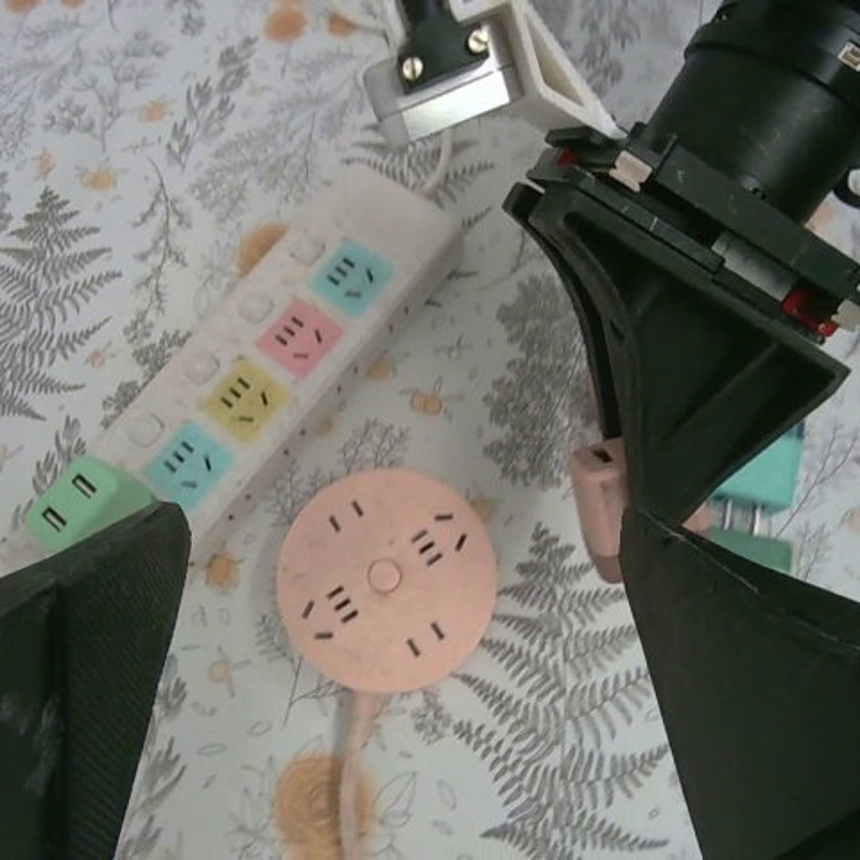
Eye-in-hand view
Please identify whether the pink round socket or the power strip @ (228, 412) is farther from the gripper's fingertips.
The power strip.
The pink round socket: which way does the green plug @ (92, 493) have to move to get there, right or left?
Right.
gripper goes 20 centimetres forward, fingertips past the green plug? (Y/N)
Y.
